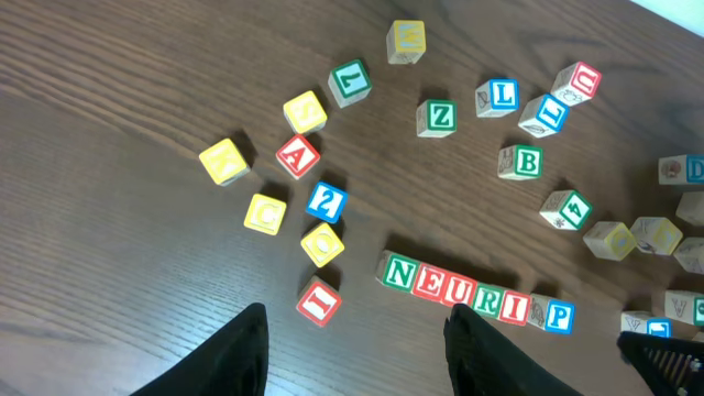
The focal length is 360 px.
Prompt: I want to know how far the spot at pixel (325,124) is from the camera. Tell me briefly.
Response: Close to 35.3 centimetres.

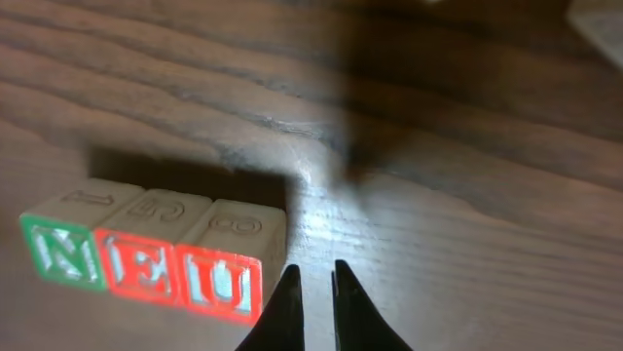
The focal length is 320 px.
Prompt: I want to know how far the spot at pixel (616,176) is from the camera. Tell me briefly.
Response: Close to 9.6 centimetres.

